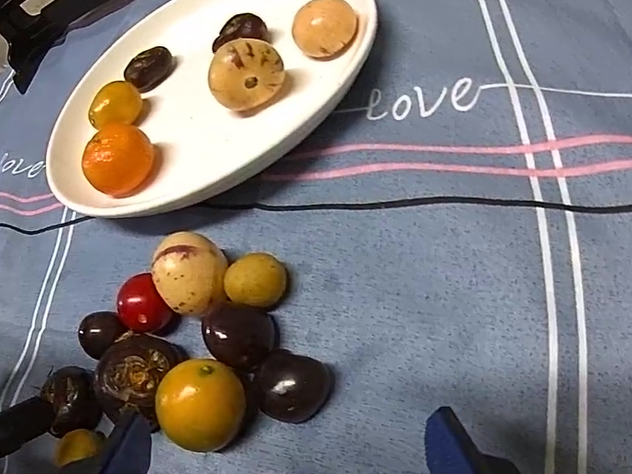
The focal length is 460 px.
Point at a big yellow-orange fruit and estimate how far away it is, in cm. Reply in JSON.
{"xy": [199, 396], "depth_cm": 17.0}
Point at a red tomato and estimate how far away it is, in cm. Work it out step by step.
Location: (141, 309)
Edges: (126, 281), (155, 331)
Apparent size = √((155 - 126)² + (331 - 281)²) = 58 px
Actual size ≈ 2.9 cm
Depth = focal length × actual size / apparent size = 460 × 2.9 / 58 = 23.0 cm
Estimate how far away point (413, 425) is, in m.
0.166
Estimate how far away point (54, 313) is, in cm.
27.8
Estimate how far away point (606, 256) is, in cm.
15.6
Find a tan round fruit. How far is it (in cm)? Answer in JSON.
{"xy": [327, 23], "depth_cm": 24.4}
